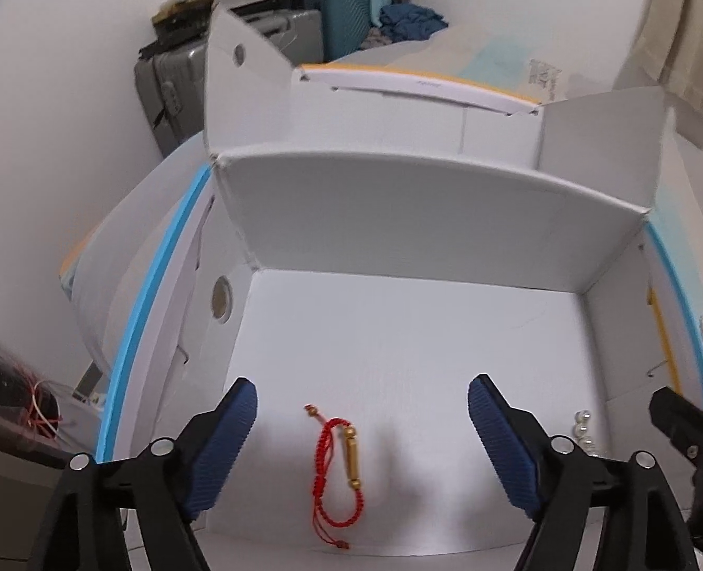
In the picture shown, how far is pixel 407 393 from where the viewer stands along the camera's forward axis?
22.3 cm

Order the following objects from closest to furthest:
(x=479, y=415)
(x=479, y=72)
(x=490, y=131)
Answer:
(x=479, y=415)
(x=490, y=131)
(x=479, y=72)

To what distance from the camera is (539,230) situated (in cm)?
21.3

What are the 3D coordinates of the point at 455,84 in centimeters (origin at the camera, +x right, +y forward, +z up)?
(13.0, 34.3, 26.2)

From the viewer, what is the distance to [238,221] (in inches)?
9.11

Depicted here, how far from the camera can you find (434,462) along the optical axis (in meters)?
0.194

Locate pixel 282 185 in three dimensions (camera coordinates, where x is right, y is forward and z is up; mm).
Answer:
(-46, 203, 66)

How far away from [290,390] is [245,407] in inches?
5.26

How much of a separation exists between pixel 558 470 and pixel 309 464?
0.578 ft

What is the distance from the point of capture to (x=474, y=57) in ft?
2.363

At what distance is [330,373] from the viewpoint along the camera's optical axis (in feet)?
0.761

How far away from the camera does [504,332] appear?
9.80 inches

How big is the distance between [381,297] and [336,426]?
0.112 metres

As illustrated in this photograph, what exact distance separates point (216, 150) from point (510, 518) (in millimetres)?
328

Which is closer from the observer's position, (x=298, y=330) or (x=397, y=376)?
(x=397, y=376)

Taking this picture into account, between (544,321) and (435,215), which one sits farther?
(544,321)

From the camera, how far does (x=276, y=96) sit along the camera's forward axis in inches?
11.88

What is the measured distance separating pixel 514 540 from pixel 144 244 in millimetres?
440

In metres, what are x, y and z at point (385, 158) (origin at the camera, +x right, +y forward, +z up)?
(0.020, 0.182, 0.076)

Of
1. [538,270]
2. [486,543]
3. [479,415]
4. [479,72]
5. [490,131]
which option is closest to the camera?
[479,415]

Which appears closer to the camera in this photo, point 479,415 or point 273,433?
point 479,415

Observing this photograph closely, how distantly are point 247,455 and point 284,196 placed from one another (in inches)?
7.17

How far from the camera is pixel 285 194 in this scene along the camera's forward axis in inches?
8.23
